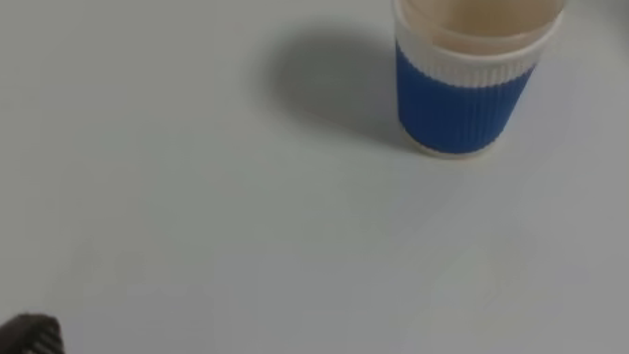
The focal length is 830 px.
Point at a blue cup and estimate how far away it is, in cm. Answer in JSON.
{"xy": [460, 79], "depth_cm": 22.8}
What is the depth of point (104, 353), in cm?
23.2
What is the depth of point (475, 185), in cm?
26.1
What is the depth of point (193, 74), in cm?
28.5
